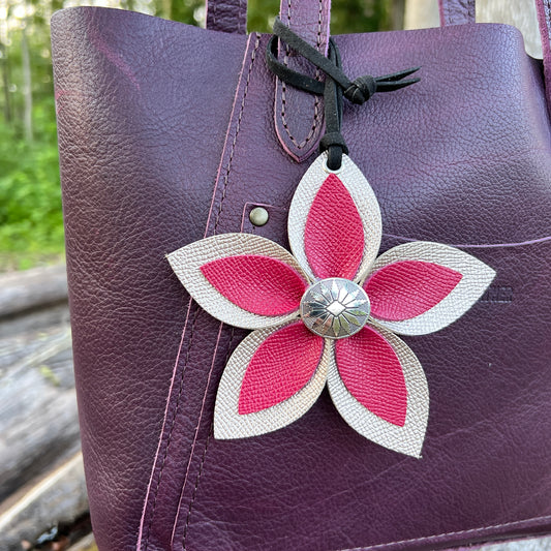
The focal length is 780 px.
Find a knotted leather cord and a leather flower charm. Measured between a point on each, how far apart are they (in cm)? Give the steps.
Knotted leather cord: pixel (330, 85), depth: about 29.1 cm
Leather flower charm: pixel (330, 313), depth: about 28.0 cm
Offset across the image: about 8.5 cm
Depth offset = 29.1 - 28.0 = 1.1 cm
Distance = sqrt(offset across the image^2 + depth offset^2) = sqrt(8.5^2 + 1.1^2) = 8.6 cm
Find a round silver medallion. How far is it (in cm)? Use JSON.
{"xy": [335, 308], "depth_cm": 28.0}
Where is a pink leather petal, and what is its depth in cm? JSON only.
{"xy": [256, 283], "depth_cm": 28.5}
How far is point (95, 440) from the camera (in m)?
0.295
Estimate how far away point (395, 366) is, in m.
0.293
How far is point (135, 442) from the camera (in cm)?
28.8
